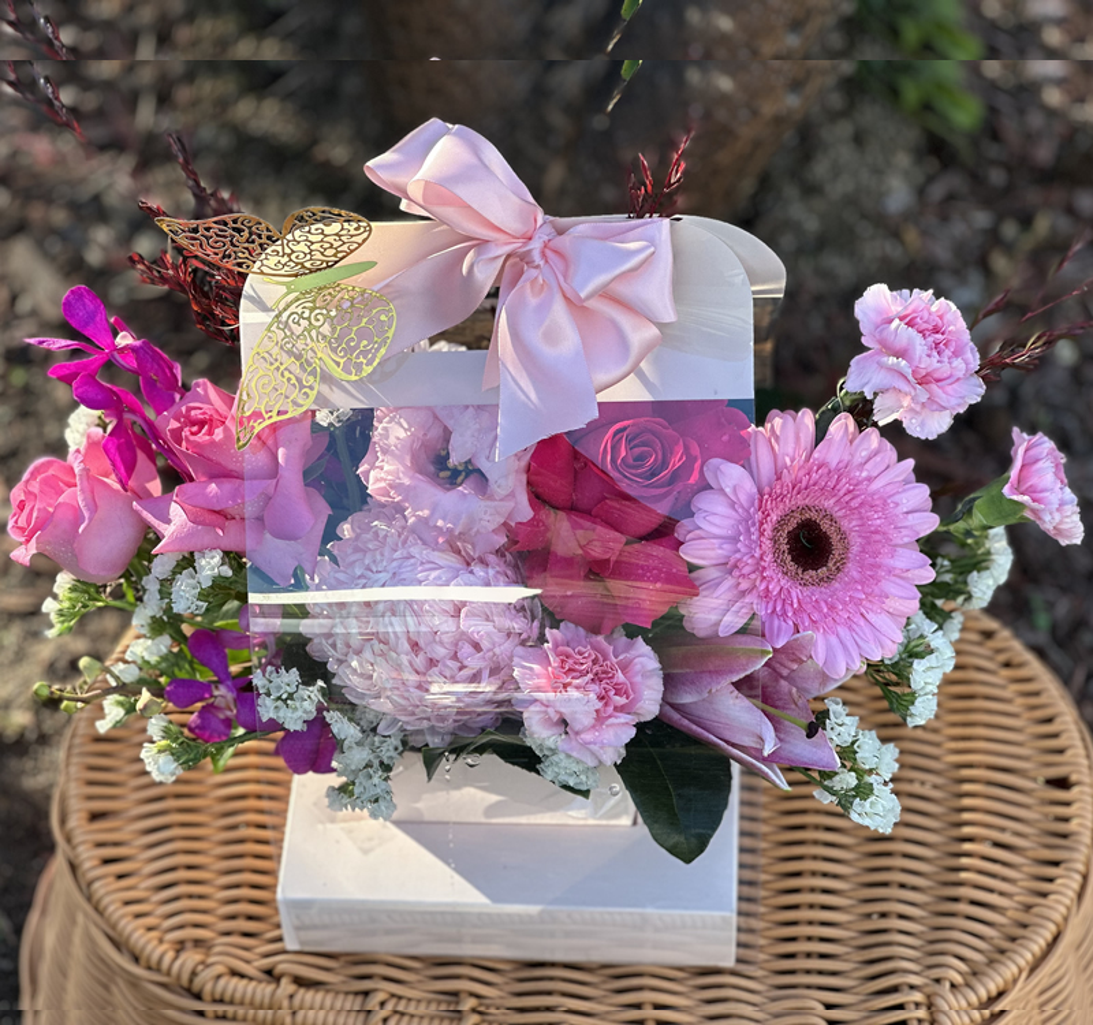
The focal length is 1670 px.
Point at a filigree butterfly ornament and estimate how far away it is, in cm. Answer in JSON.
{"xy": [301, 308], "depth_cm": 63.1}
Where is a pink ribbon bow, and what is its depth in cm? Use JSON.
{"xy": [540, 275], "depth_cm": 63.0}
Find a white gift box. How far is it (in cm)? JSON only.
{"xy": [508, 813], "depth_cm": 74.7}
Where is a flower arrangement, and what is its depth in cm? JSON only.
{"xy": [525, 541], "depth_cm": 62.7}
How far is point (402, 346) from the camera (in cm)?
63.3
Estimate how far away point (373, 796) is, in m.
0.683
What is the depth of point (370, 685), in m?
0.644
